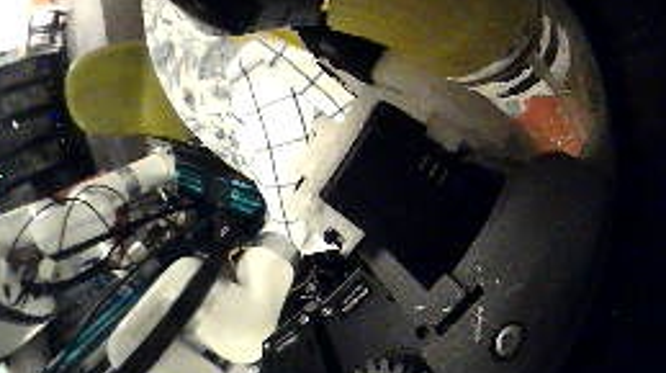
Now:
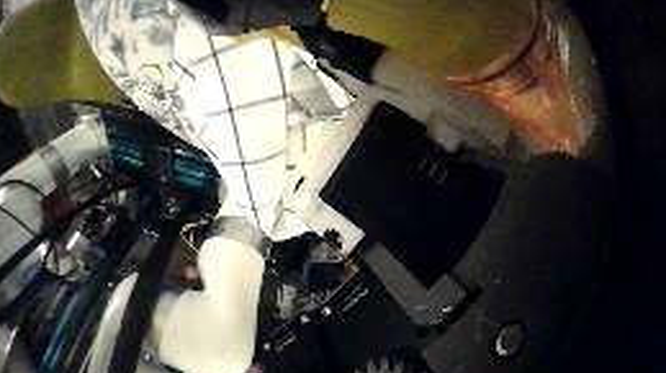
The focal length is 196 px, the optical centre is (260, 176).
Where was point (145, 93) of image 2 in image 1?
[209, 135]
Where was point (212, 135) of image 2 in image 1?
[257, 166]
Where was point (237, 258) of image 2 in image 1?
[271, 264]
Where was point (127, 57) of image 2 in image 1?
[196, 107]
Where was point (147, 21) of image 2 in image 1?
[211, 82]
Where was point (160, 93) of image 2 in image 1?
[221, 135]
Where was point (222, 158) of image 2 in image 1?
[264, 182]
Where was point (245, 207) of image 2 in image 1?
[280, 222]
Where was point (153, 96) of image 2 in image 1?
[215, 137]
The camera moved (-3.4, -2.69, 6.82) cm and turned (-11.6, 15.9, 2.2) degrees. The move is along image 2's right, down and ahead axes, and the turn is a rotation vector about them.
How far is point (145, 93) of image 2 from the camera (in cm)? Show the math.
Match in image 1: (209, 135)
Lens distortion: too large to triangulate
Depth ~ 27.1 cm
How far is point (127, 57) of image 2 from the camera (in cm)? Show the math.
Match in image 1: (196, 107)
Lens distortion: too large to triangulate
Depth ~ 23.8 cm
